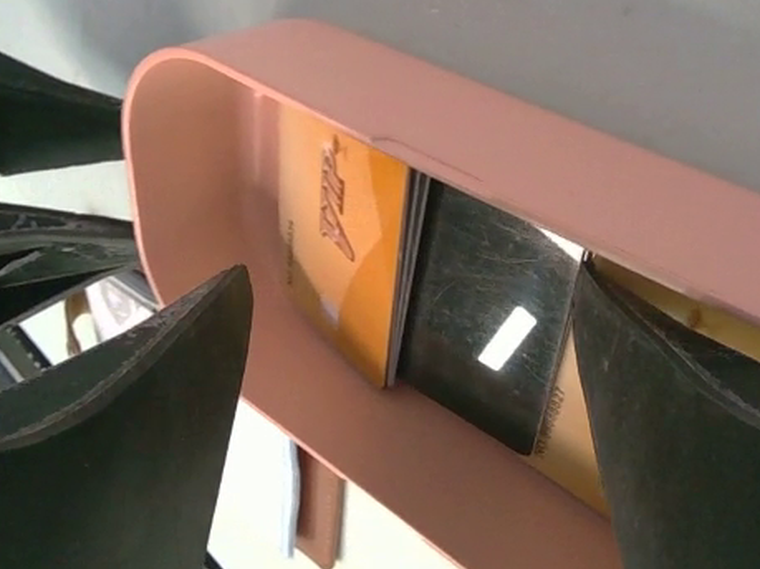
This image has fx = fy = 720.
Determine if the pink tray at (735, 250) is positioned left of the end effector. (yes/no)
no
